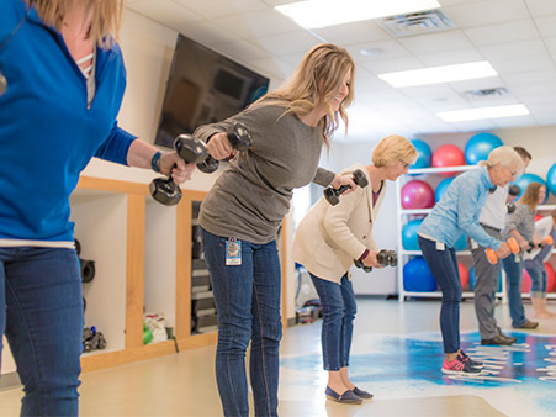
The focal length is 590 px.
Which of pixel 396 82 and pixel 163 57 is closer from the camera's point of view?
pixel 163 57

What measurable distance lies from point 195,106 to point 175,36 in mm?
693

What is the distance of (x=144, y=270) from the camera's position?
5383 mm

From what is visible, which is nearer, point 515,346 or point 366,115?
point 515,346

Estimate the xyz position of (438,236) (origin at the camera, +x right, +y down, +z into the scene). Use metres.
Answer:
(1.01, 0.17, 3.69)

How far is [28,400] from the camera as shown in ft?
3.88

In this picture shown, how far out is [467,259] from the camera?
9900 millimetres

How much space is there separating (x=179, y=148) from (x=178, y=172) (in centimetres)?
7

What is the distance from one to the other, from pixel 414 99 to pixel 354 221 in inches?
208

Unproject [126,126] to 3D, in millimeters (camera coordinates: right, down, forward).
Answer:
(-1259, -683, 5015)

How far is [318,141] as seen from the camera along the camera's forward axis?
2144mm

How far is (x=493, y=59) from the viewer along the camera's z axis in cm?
633

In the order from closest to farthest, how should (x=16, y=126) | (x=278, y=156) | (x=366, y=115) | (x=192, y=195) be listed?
(x=16, y=126), (x=278, y=156), (x=192, y=195), (x=366, y=115)

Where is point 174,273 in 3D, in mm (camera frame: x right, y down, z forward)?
(-899, 564, 5222)

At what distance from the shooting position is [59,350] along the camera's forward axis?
118cm

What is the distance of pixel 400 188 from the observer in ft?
32.7

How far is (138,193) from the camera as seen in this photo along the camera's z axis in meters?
4.82

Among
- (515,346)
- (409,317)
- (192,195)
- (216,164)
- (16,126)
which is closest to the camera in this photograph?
(16,126)

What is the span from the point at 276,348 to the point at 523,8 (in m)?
4.14

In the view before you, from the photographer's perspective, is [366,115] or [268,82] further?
[366,115]

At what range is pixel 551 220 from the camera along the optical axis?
21.9 feet

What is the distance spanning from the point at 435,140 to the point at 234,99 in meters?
5.52

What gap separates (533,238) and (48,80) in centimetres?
562
